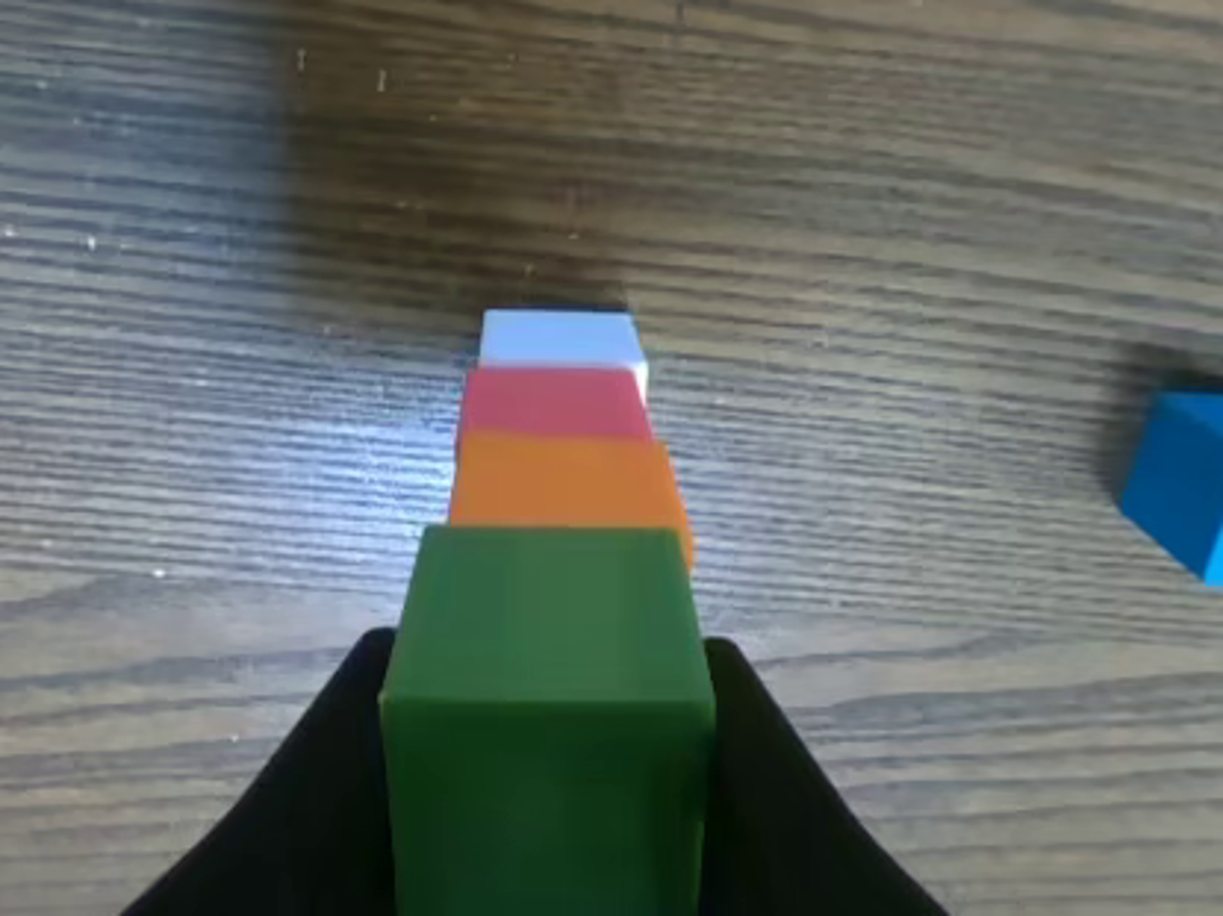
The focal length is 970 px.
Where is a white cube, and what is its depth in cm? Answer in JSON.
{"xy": [561, 337], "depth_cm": 15.8}
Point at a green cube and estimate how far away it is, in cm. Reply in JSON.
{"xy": [546, 696], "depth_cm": 7.6}
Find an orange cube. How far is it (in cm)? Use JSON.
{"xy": [570, 493], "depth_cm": 10.9}
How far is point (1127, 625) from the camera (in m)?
0.197
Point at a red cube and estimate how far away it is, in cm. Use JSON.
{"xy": [555, 402], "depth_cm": 13.1}
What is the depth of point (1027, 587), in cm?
19.3
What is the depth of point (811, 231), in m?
0.167
